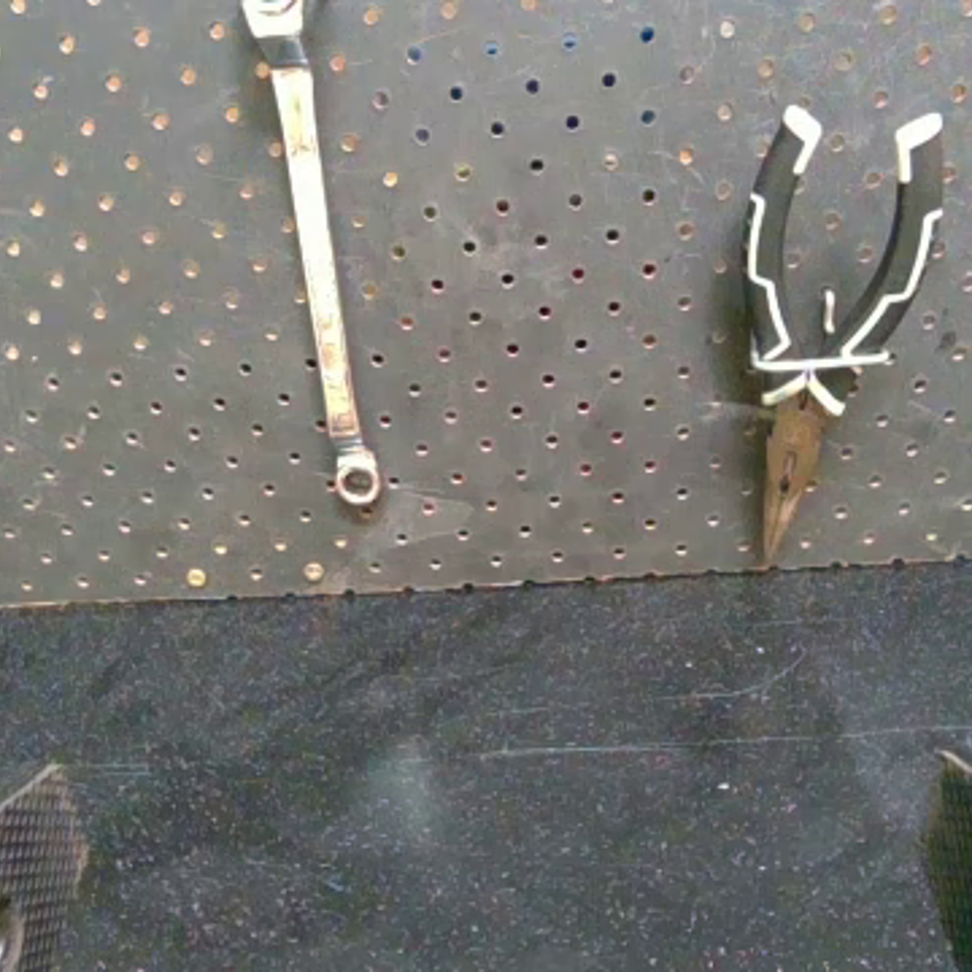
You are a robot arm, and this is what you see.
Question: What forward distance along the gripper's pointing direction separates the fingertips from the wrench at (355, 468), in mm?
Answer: 248 mm

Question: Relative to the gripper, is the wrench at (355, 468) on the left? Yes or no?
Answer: Yes

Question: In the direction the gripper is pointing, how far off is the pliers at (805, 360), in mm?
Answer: 230 mm

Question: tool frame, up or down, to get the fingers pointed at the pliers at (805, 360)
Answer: Down

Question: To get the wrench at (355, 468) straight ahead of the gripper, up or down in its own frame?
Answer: Down

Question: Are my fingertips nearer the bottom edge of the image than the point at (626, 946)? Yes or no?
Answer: No

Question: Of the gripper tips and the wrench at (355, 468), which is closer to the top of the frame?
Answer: The wrench at (355, 468)

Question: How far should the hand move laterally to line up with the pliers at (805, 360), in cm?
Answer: 10.0 cm to the right

